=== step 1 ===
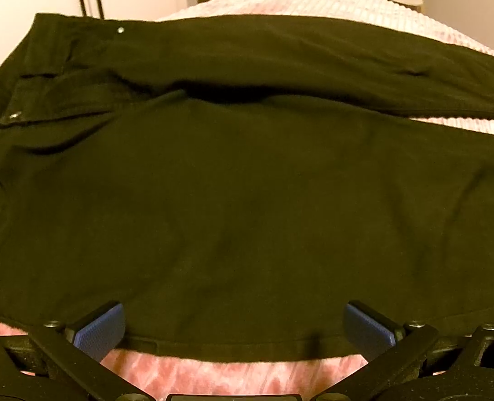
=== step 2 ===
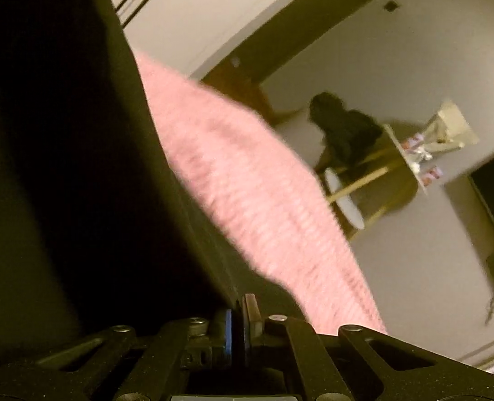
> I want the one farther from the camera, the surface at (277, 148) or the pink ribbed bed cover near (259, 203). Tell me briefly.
Probably the surface at (277, 148).
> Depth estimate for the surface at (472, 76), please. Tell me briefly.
Depth: 1685 mm.
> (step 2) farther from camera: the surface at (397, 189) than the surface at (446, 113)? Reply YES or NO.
YES
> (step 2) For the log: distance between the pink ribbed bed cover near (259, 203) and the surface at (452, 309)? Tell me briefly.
approx 1712 mm
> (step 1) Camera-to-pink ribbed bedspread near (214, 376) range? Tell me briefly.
The depth is 164 mm.
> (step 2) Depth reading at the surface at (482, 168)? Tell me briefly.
Looks like 1552 mm.
